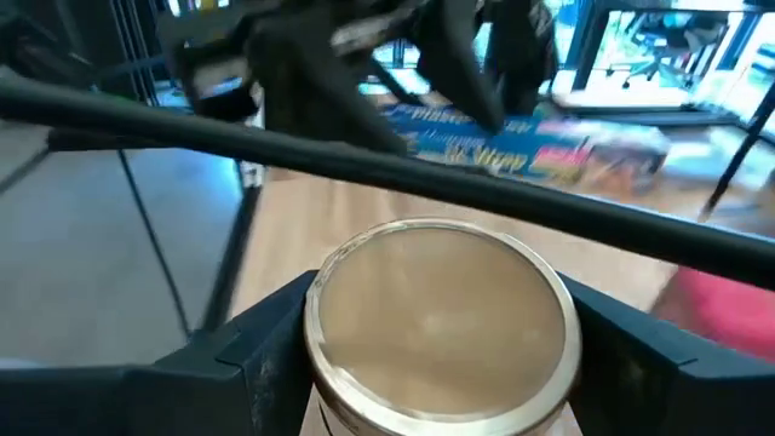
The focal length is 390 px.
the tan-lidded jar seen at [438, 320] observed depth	8 cm
